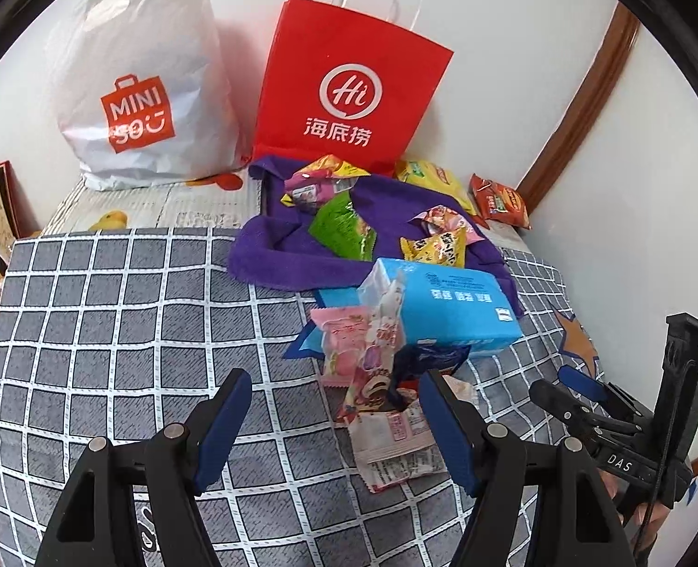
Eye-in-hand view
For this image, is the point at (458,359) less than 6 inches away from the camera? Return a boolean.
False
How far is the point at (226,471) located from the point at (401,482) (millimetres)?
126 millimetres
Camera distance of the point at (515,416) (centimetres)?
25.0 centimetres
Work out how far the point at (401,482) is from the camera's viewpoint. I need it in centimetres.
17.3 centimetres
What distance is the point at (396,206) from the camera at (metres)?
0.438 metres
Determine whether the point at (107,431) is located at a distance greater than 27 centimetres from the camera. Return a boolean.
False
